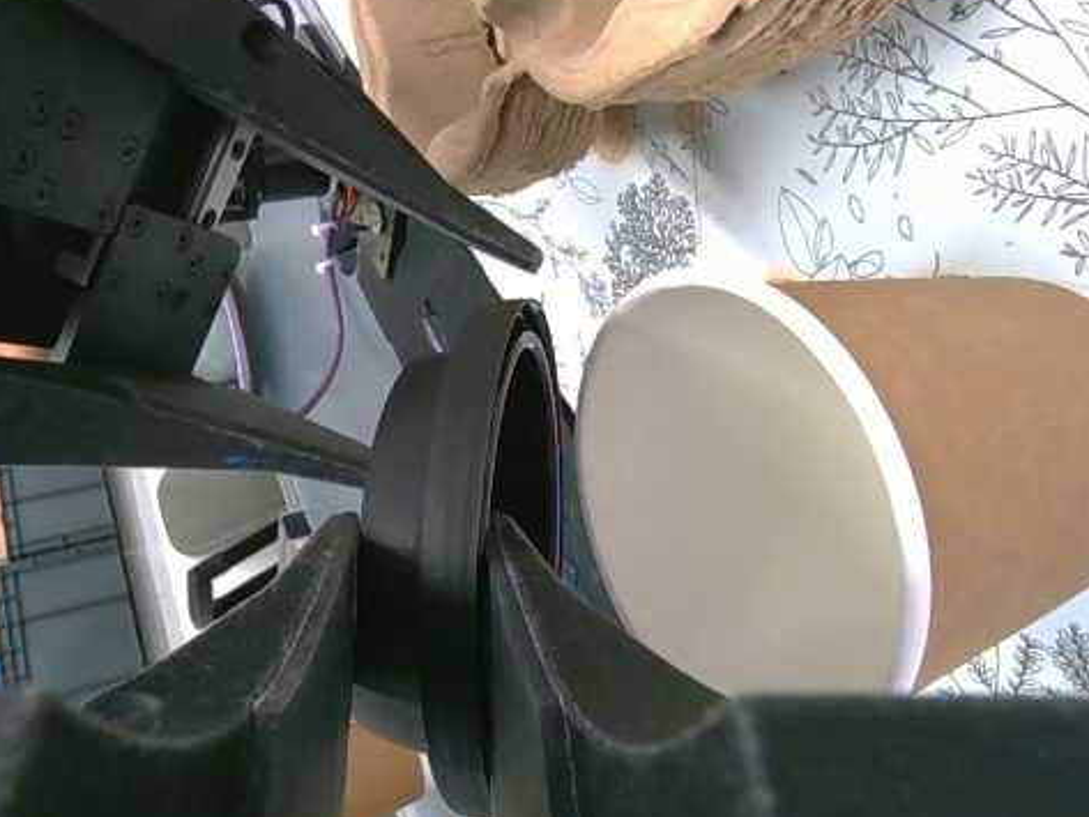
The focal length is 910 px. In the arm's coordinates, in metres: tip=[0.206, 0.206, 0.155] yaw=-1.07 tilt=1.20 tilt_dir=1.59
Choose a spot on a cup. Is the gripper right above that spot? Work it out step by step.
Cup: pixel (848, 482)
Where the gripper would land: (1014, 396)
Offset right in the image ~ -0.017 m
Offset up in the image ~ -0.024 m
Image right, in the arm's axes = (cos(yaw), sin(yaw)) = (cos(-1.07), sin(-1.07)) = (0.480, -0.877)
Image up, in the arm's axes = (-sin(yaw), cos(yaw)) = (0.877, 0.480)
Move = offset right * image right + offset up * image up = -0.017 * (0.480, -0.877) + (-0.024) * (0.877, 0.480) = (-0.029, 0.003) m
Goal = tip + move = (0.206, 0.206) + (-0.029, 0.003) = (0.177, 0.209) m
Length of the move = sqrt((-0.029)**2 + 0.003**2) = 0.029 m
Lined up (within 0.02 m)? 0.029 >= 0.02, so no
